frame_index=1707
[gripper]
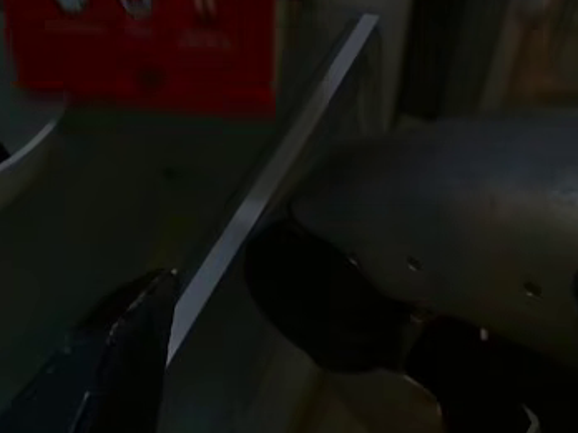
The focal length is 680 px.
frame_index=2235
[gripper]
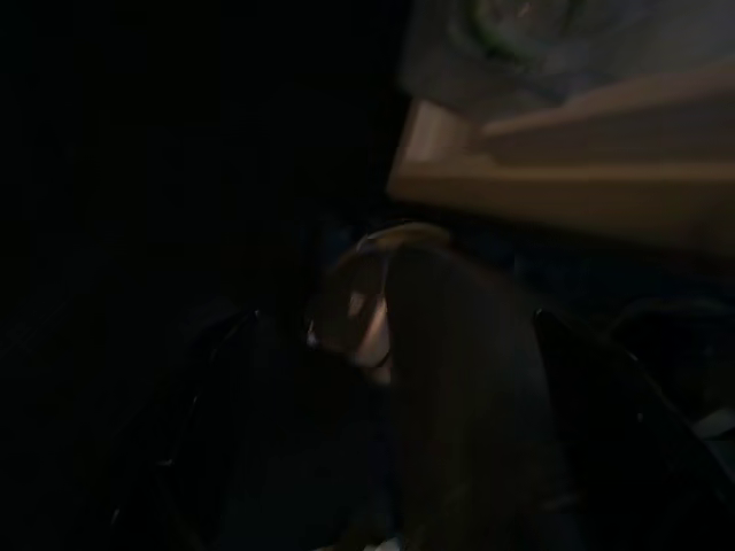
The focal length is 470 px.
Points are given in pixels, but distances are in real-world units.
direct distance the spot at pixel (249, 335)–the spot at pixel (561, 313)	6.8 centimetres
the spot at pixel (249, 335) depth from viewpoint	10.1 centimetres
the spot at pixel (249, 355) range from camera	10.1 centimetres
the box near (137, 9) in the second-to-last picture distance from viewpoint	26.4 centimetres
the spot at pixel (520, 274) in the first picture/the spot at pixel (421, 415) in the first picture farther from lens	the spot at pixel (421, 415) in the first picture
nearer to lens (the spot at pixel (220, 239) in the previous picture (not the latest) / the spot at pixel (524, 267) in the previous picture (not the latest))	the spot at pixel (524, 267) in the previous picture (not the latest)
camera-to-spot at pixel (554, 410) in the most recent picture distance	9.8 centimetres
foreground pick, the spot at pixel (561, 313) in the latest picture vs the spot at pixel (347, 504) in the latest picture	the spot at pixel (561, 313) in the latest picture
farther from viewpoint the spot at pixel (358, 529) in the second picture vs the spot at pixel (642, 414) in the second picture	the spot at pixel (358, 529) in the second picture
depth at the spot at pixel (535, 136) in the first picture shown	22.4 centimetres
